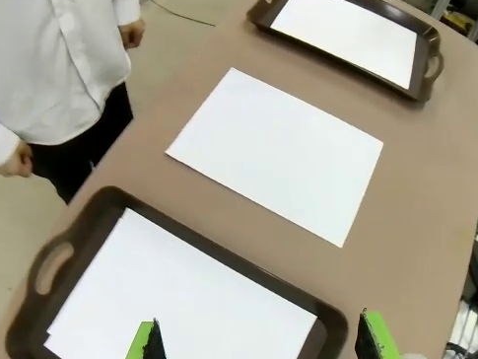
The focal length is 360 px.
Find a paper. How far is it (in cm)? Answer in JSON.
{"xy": [284, 154], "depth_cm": 54.5}
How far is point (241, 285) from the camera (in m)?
0.461
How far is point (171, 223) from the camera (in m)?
0.467
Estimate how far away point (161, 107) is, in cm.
56.0
